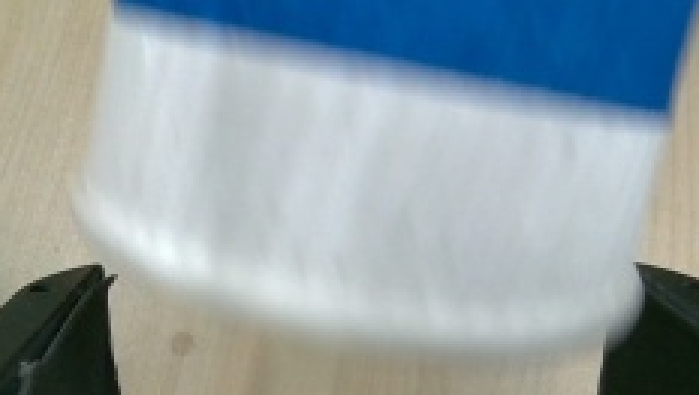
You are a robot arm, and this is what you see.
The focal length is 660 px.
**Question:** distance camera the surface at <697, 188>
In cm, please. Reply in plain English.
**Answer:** The surface at <697, 188> sits 21.4 centimetres from the camera.

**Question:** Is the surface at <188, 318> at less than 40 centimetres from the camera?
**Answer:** Yes

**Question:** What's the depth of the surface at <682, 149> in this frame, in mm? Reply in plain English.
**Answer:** The z-distance from the camera to the surface at <682, 149> is 218 millimetres.

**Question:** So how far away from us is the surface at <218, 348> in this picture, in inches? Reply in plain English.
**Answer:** The depth of the surface at <218, 348> is 6.8 inches.

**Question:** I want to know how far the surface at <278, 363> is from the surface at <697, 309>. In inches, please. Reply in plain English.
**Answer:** Between the surface at <278, 363> and the surface at <697, 309>, the distance is 4.7 inches.

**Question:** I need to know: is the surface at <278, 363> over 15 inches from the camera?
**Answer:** No

